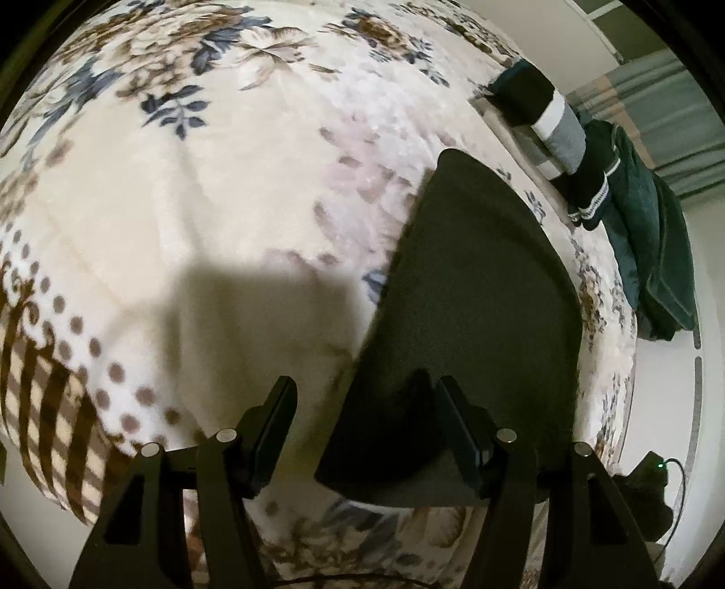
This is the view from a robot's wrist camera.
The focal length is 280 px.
1. The floral blanket seen at (203, 204) is less than 6.7 centimetres from camera, true?
no
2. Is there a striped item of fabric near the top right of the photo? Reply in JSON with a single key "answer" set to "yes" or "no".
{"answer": "yes"}
3. What is the true 3D distance from the surface at (422, 110) to the floral blanket seen at (203, 204) in centimeters? Round it.
25 centimetres
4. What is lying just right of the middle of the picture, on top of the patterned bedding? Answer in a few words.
A dark piece of fabric
5. The surface at (451, 496) or the surface at (410, 120): which one is nearer the camera?
the surface at (451, 496)
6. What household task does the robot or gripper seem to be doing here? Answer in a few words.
Folding or handling laundry
7. which one is more distant the surface at (258, 245) or the surface at (422, 110)
the surface at (422, 110)
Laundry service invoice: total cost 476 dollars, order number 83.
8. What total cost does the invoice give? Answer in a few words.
476 dollars
